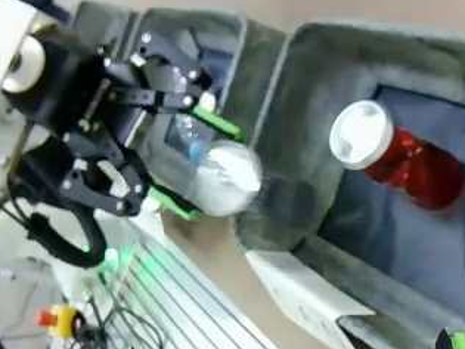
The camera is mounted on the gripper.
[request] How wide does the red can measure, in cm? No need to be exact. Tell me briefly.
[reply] The true width of the red can is 4 centimeters.
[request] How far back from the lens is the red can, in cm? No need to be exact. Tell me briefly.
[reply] The red can has a depth from the camera of 35 centimeters.
